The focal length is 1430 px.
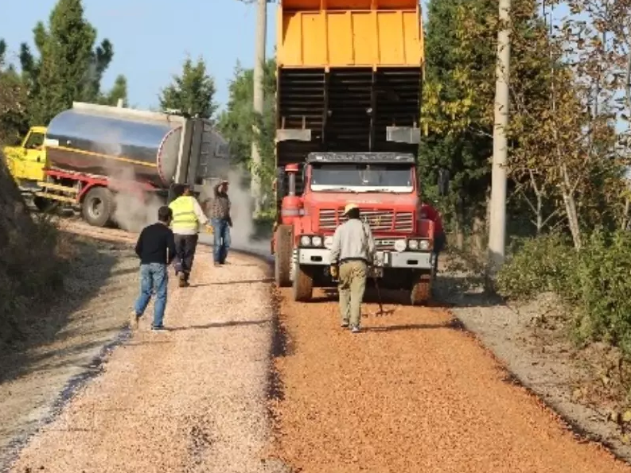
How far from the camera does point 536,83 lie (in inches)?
989

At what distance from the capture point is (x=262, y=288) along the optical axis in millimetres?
25054

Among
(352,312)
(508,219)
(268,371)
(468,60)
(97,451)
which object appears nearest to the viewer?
(97,451)

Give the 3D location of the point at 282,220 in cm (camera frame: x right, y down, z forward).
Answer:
(-56, -27, 2403)

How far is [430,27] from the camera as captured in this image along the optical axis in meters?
37.6

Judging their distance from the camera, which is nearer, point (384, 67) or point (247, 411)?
point (247, 411)

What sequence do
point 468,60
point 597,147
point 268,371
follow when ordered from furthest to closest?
1. point 468,60
2. point 597,147
3. point 268,371

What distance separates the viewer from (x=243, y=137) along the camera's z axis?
60.1 m

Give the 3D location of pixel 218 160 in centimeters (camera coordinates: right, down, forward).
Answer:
(-278, -216, 4084)

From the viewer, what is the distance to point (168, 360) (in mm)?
17469

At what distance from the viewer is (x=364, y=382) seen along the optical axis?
16238 millimetres

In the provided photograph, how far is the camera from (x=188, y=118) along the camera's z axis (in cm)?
3921

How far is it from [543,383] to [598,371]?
87 cm

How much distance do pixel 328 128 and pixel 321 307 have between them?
3.53 metres

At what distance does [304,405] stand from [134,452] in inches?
109

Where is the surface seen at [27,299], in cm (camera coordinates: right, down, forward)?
(-478, 104, 2358)

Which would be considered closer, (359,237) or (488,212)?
(359,237)

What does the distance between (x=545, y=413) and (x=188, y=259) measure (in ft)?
37.5

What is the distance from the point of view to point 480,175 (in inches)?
1463

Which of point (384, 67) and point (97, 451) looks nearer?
point (97, 451)

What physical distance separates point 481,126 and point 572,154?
7802mm

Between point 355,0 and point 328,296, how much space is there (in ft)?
16.8

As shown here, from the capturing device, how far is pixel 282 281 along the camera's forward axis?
2457cm
